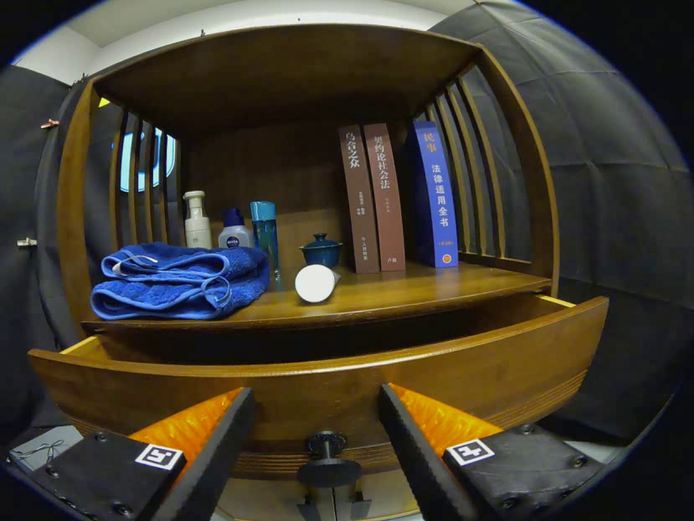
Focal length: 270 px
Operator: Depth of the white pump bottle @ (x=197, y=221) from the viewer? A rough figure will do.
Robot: 0.41m.
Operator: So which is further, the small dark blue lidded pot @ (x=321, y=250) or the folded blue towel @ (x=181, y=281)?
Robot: The small dark blue lidded pot.
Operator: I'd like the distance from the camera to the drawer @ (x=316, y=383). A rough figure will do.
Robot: 0.13m.
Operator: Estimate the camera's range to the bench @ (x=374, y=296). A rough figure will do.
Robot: 0.26m.
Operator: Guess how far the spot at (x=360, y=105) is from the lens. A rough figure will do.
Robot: 0.48m.
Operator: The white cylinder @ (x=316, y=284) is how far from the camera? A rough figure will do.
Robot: 0.25m.
